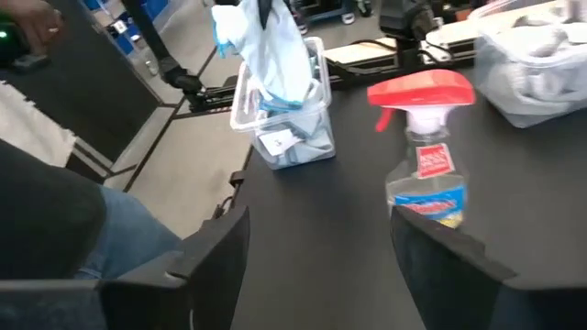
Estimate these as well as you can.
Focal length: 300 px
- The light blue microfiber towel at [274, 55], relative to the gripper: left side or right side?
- left
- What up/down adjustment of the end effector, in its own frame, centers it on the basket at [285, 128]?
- 0.069 metres down
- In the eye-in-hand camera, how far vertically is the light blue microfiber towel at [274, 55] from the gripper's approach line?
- 0.057 metres up
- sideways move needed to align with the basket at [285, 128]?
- 0.027 metres to the left
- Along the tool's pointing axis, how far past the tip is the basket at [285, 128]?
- roughly 0.435 metres
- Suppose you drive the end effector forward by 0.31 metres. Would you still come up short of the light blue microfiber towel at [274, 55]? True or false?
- true
